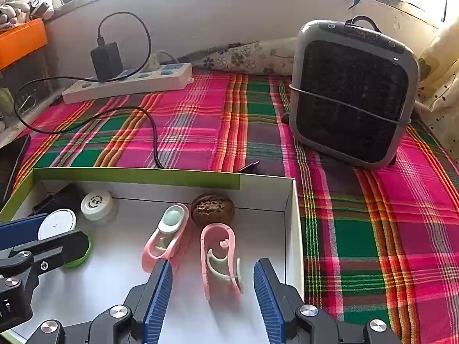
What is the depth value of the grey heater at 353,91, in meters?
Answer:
0.160 m
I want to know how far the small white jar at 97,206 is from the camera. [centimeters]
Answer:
17.3 cm
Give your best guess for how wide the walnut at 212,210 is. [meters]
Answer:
0.021 m
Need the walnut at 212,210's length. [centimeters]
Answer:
3.0 cm
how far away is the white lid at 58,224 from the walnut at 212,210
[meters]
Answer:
0.110 m
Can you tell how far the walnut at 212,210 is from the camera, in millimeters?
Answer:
157 mm
